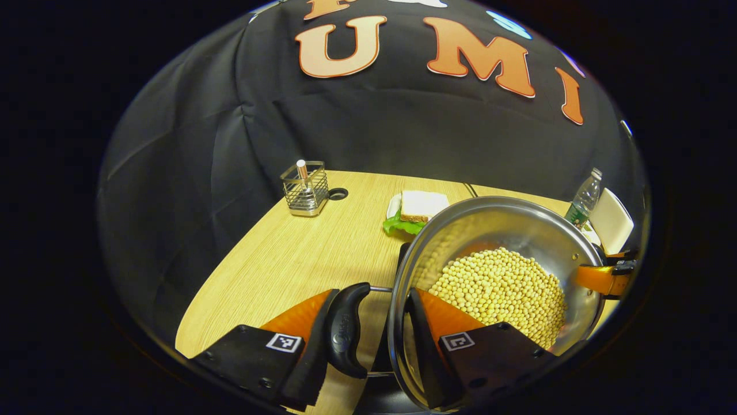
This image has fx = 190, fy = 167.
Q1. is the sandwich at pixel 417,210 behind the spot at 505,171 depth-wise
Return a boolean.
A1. false

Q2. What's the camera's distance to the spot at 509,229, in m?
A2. approx. 0.185 m

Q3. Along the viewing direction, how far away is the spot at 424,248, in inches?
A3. approx. 5.6 in

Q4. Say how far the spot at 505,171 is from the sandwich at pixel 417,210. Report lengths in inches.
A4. approx. 16.2 in

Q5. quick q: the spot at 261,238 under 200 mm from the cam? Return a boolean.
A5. false

